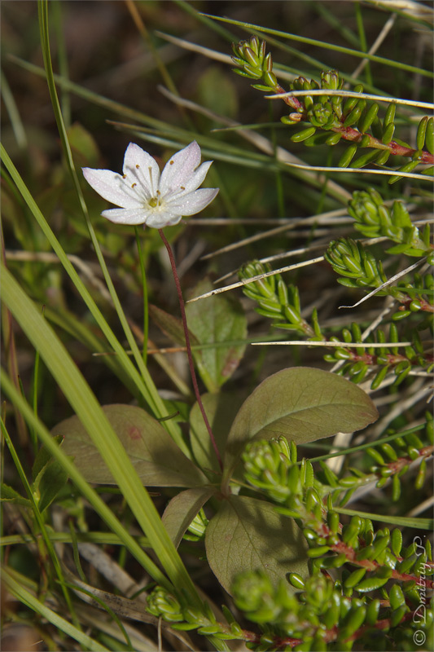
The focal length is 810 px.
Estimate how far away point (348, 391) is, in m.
0.095
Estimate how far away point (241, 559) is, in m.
0.090
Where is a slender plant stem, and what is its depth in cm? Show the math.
Location: (189, 345)
Opposite edges: (161, 229), (221, 469)
Apparent size = sqrt((221 - 161)^2 + (469 - 229)^2) = 247 px
Real size: about 2.9 cm
Depth = focal length * real size / apparent size = 810 * 2.9 / 247 = 9.5 cm
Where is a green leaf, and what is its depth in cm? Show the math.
Location: (299, 411)
Opposite edges: (230, 429), (364, 393)
Apparent size = sqrt((364 - 230)^2 + (429 - 393)^2) = 139 px
Real size: about 1.7 cm
Depth = focal length * real size / apparent size = 810 * 1.7 / 139 = 9.9 cm
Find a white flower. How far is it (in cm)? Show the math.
Location: (153, 187)
Opposite edges: (96, 191), (218, 189)
Apparent size = sqrt((218 - 96)^2 + (191 - 189)^2) = 122 px
Real size: about 1.5 cm
Depth = focal length * real size / apparent size = 810 * 1.5 / 122 = 10.0 cm
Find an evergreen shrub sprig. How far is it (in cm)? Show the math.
Location: (338, 116)
Opposite edges: (232, 57), (432, 168)
Apparent size = sqrt((432 - 232)^2 + (168 - 57)^2) = 229 px
Real size: about 2.7 cm
Depth = focal length * real size / apparent size = 810 * 2.7 / 229 = 9.6 cm
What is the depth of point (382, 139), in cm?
9.6
